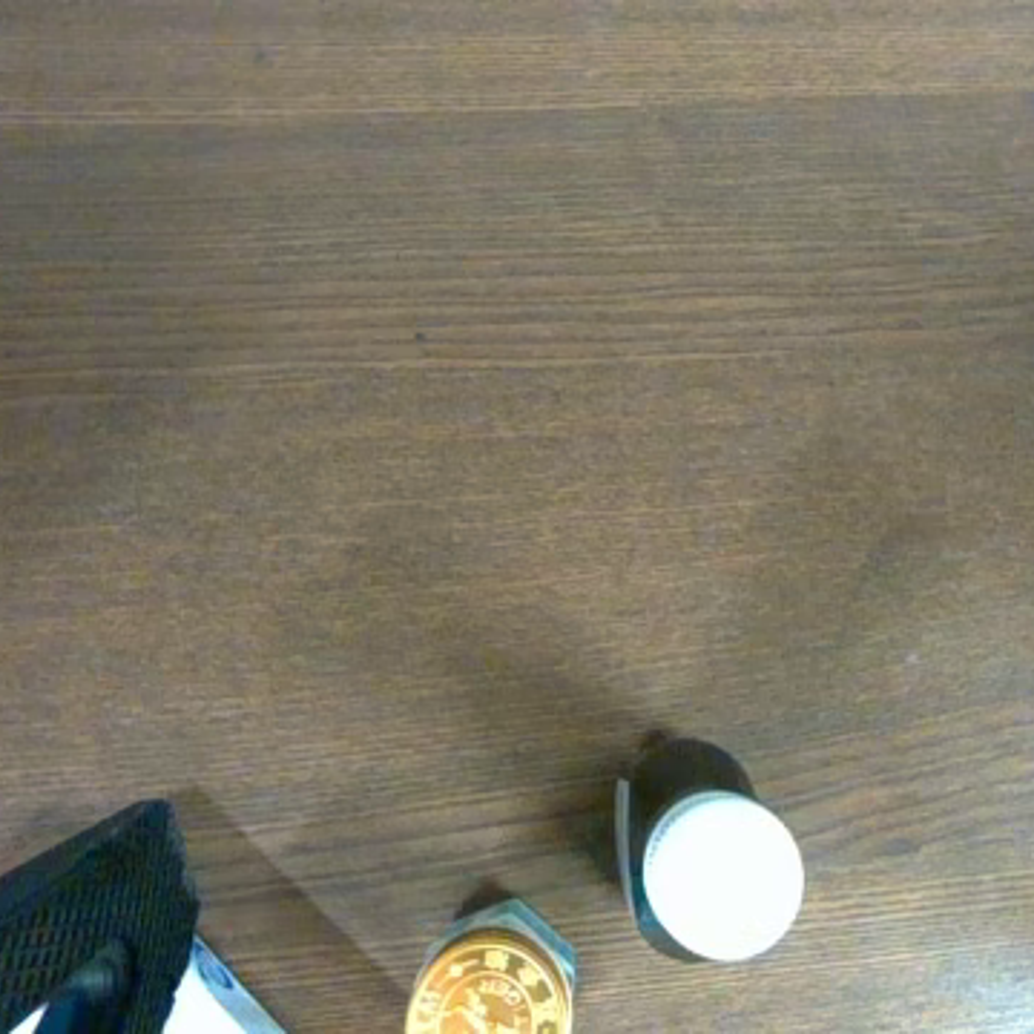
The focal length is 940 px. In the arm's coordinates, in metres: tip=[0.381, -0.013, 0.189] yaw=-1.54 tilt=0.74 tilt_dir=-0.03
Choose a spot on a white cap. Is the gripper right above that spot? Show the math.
White cap: pixel (725, 871)
Where the gripper would land: (606, 806)
Error right in the image ≈ 0.022 m
Error up in the image ≈ -0.009 m
Image right, in the arm's axes = (cos(yaw), sin(yaw)) = (cos(-1.54), sin(-1.54)) = (0.031, -1.000)
Image up, in the arm's axes = (-sin(yaw), cos(yaw)) = (1.000, 0.031)
Move = error right × image right + error up × image up = 0.022 × (0.031, -1.000) + (-0.009) × (1.000, 0.031) = (-0.008, -0.022) m
Goal = tip + move = (0.381, -0.013) + (-0.008, -0.022) = (0.373, -0.035) m
Distance to move = √((-0.008)² + (-0.022)²) = 0.023 m
Lined up (within 0.02 m)? 0.023 ≥ 0.02, so no
